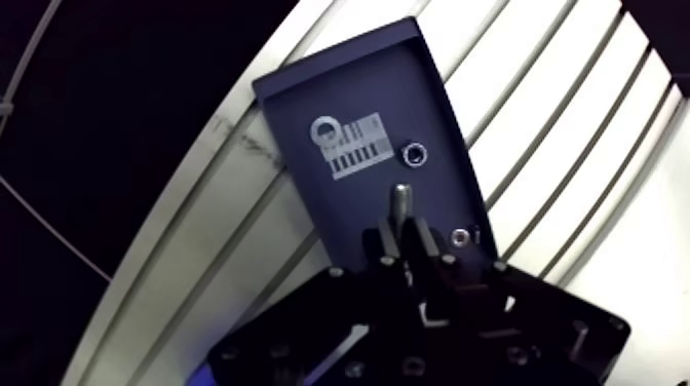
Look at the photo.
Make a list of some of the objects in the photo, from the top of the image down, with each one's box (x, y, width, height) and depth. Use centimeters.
1. dark blue tray: [254, 18, 243, 254]; 29.3 cm
2. silver metal washer: [310, 116, 33, 32]; 29.4 cm
3. silver metal nut: [400, 142, 28, 26]; 29.6 cm

